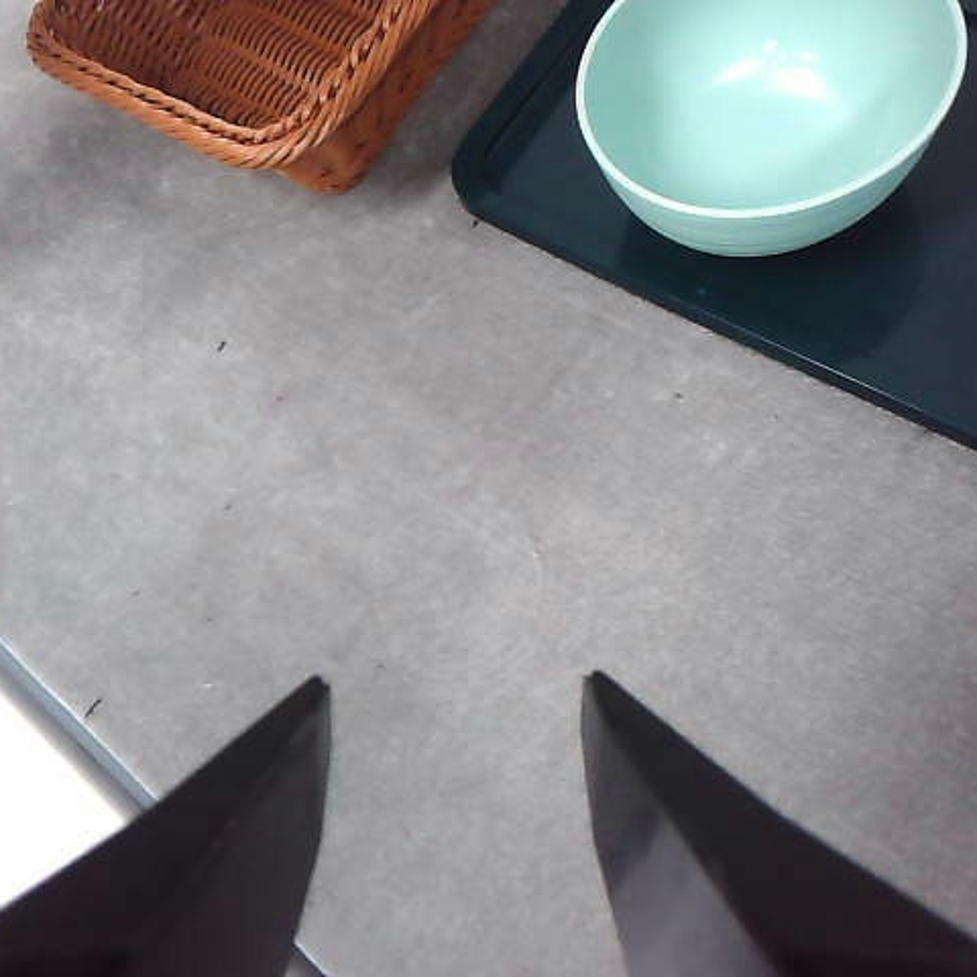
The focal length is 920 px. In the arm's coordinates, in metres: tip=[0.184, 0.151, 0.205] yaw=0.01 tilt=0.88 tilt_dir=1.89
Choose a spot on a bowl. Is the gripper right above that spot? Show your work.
Bowl: pixel (768, 115)
Spot straight below the gripper: (655, 834)
Error right in the image ≈ 0.067 m
Error up in the image ≈ 0.252 m
Image right, in the arm's axes = (cos(yaw), sin(yaw)) = (cos(0.01), sin(0.01)) = (1.000, 0.010)
Image up, in the arm's axes = (-sin(yaw), cos(yaw)) = (-0.010, 1.000)
Move = error right × image right + error up × image up = 0.067 × (1.000, 0.010) + 0.252 × (-0.010, 1.000) = (0.064, 0.253) m
Goal = tip + move = (0.184, 0.151) + (0.064, 0.253) = (0.248, 0.404) m
Length of the move = √(0.064² + 0.253²) = 0.261 m
Lined up (within 0.02 m)? 0.261 ≥ 0.02, so no
